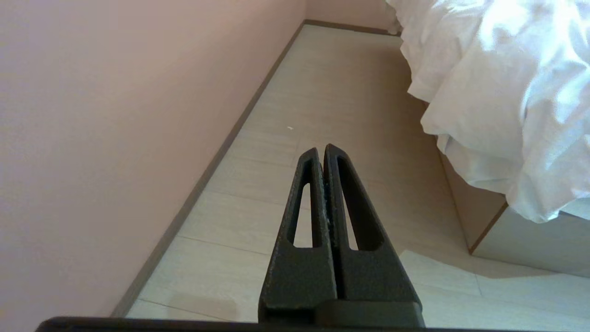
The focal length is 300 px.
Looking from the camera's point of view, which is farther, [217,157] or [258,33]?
[258,33]

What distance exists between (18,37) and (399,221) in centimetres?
99.2

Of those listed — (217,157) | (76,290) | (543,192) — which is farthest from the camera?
(217,157)

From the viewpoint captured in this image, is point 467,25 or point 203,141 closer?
point 467,25

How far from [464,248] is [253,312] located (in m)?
0.668

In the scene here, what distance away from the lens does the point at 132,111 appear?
62.7 cm

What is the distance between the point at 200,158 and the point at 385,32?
229.0 centimetres

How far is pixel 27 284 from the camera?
1.514ft

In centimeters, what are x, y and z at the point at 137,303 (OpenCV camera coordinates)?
(-39.1, 33.0, 74.3)

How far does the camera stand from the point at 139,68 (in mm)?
623

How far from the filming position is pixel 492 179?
0.646 metres

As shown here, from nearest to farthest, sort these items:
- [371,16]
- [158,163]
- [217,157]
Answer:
[158,163], [217,157], [371,16]

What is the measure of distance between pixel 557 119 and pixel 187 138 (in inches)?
32.78

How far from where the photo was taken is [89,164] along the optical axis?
0.536 meters

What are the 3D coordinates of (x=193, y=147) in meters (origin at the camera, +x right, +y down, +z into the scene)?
(-0.314, -0.070, 0.939)

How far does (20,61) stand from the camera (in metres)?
0.392

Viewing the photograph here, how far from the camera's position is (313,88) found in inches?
67.25

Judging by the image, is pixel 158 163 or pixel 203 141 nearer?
pixel 158 163

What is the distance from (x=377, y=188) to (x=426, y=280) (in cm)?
36.9

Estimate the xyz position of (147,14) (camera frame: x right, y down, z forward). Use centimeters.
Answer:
(-30.3, -31.7, 61.6)

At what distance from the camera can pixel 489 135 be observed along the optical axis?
1.761ft

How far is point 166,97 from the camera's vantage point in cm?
73.9

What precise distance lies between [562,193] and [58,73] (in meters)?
0.749
